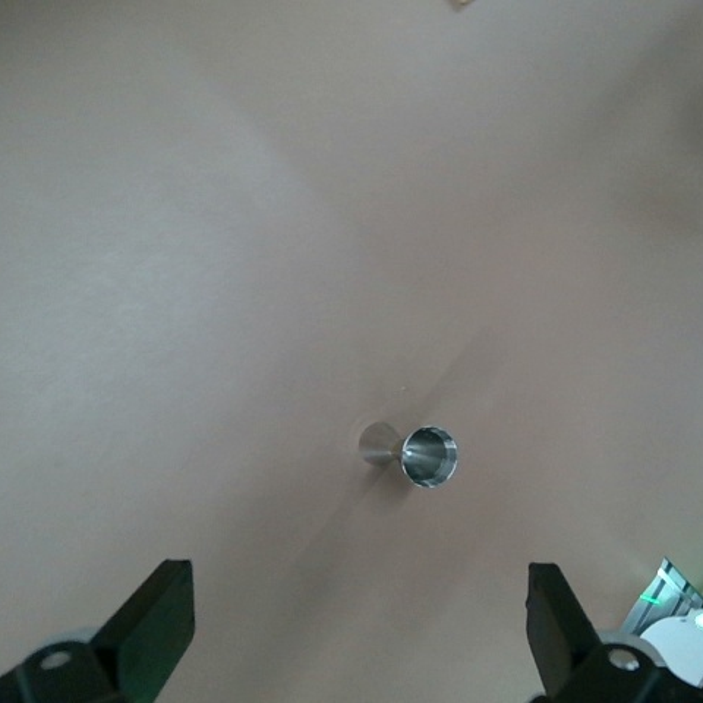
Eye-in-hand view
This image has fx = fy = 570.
How far must I translate sideways so my jaws align with the small silvery hourglass-shaped metal jigger? Measure in mm. A rough figure will do. Say it as you would aloud.
Answer: right: thirty-four millimetres
How much reach is still needed along the approach axis to get level with the small silvery hourglass-shaped metal jigger? Measure in mm. A rough figure will do. Say it as you would aloud.
Answer: two hundred ninety-eight millimetres
